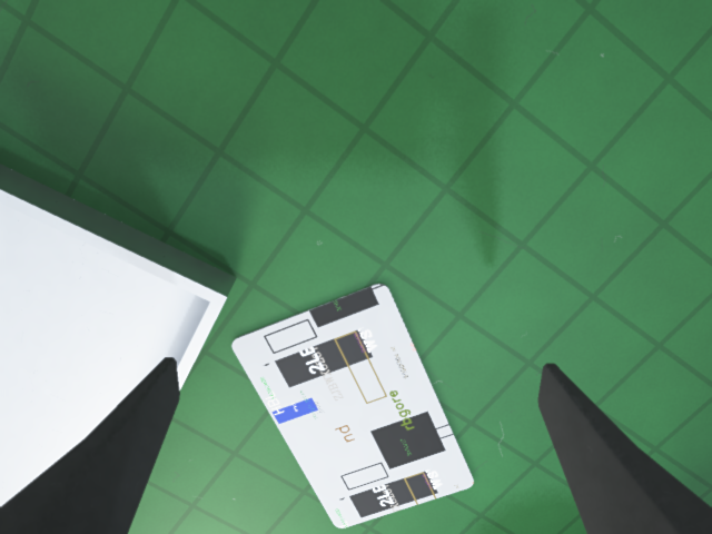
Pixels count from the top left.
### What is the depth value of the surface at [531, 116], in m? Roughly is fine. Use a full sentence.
The distance from the camera to the surface at [531, 116] is 0.16 meters.

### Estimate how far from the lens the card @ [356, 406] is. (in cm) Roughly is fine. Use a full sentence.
The card @ [356, 406] lies at roughly 20 centimeters from the camera.

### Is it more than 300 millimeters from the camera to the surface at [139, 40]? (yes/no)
no

